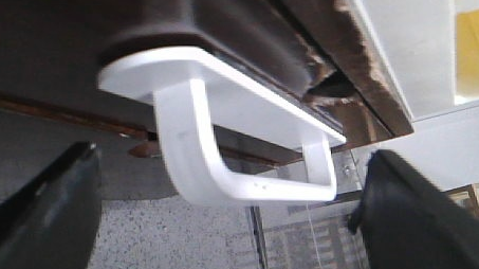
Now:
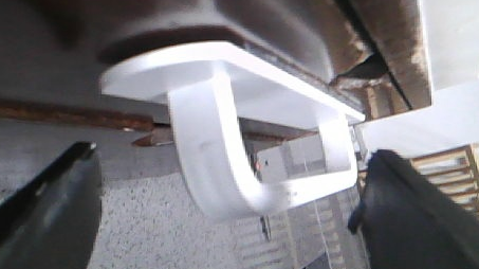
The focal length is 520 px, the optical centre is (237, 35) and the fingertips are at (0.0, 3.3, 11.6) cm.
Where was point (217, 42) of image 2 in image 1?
[190, 47]
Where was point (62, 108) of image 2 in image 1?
[67, 110]
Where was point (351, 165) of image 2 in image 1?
[332, 182]
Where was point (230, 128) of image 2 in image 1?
[203, 122]
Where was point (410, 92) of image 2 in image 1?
[384, 114]
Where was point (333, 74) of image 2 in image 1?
[303, 89]
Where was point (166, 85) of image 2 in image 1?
[152, 85]
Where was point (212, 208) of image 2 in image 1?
[189, 190]
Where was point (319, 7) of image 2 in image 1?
[271, 21]
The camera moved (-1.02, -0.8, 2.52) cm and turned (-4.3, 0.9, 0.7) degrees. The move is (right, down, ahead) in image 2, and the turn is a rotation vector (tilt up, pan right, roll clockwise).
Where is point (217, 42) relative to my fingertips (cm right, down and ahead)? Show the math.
In image 1: (190, 47)
Lens distortion: small
Without the rotation = (190, 47) rotated by (4.3, -0.9, -0.7) degrees = (182, 9)
Shift in x = 182 - 217 = -35 px
Pixels from centre = 182 - 237 = -55 px
Depth = (focal length * move right - pixels from centre * move ahead) / shift = (520 * (-1.02) - (-55) * 2.52) / (-35) = (-530.4 - (-138.6)) / (-35) = -391.8 / (-35) = 11.2 cm
Right of the camera = (x - centre x) * depth / focal length = (217 - 237) * 11.2 / 520 = -0.4 cm
Down from the camera = (y - centre y) * depth / focal length = (42 - 35) * 11.2 / 520 = 0.2 cm
From the fingertips = (right, down, depth) - fingertips = (-0.4, 0.2, 11.2) - (0.0, 3.3, 11.6) = (-0.4, -3.1, -0.4) cm
Between the fingers? no
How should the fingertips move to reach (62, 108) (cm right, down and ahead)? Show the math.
In image 1: (67, 110)
Lens distortion: small
Without the rotation = (67, 110) rotated by (4.3, -0.9, -0.7) degrees = (60, 73)
Shift in y = 73 - 108 = -35 px
Pixels from centre = 73 - 35 = 38 px
Depth = (focal length * move down - pixels from centre * move ahead) / shift = (520 * (-0.8) - 38 * 2.52) / (-35) = (-416 - 95.76) / (-35) = -511.76 / (-35) = 14.6 cm
Right of the camera = (x - centre x) * depth / focal length = (62 - 237) * 14.6 / 520 = -4.9 cm
Down from the camera = (y - centre y) * depth / focal length = (108 - 35) * 14.6 / 520 = 2.0 cm
From the fingertips = (right, down, depth) - fingertips = (-4.9, 2.0, 14.6) - (0.0, 3.3, 11.6) = (-4.9, -1.3, 3.0) cm
Between the fingers? no
